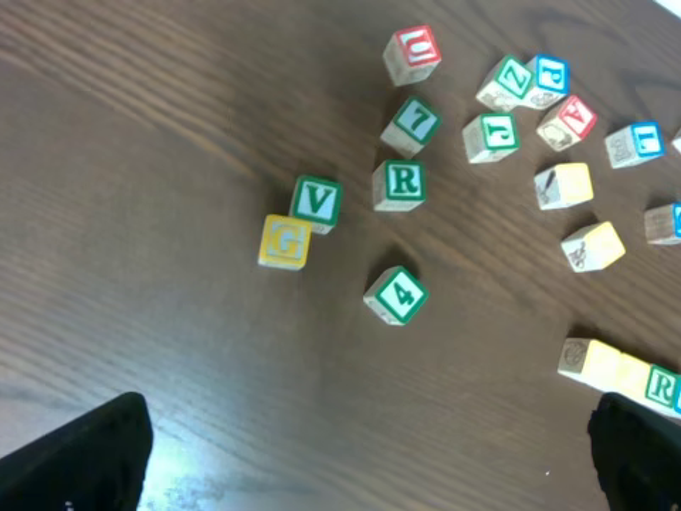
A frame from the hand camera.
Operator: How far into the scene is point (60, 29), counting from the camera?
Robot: 32.1 centimetres.
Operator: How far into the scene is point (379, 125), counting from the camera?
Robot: 35.9 centimetres.
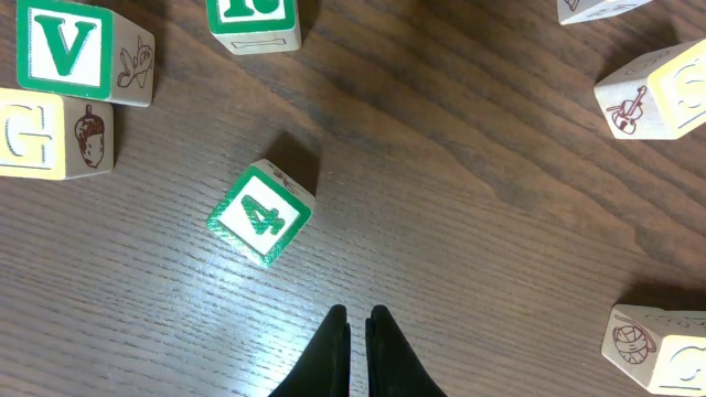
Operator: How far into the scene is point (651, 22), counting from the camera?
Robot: 16.4 centimetres.
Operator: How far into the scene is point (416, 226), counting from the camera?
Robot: 17.2 centimetres.
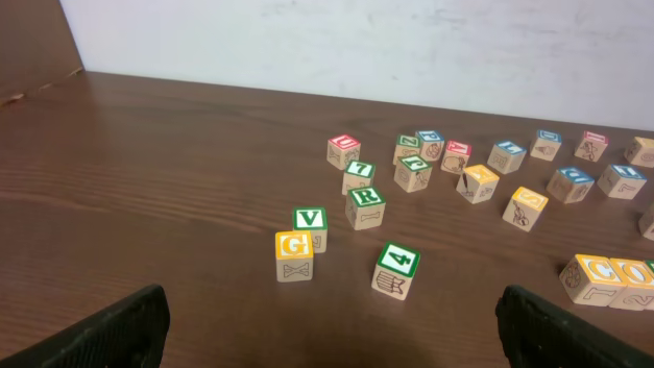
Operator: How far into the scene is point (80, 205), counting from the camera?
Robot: 34.4 centimetres.
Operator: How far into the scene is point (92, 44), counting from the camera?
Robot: 60.6 centimetres.
